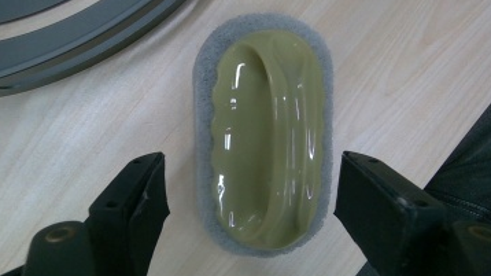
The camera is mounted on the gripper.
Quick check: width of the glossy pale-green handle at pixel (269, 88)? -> 53 mm
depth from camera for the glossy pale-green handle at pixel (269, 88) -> 143 mm
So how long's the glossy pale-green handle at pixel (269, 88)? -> 108 mm
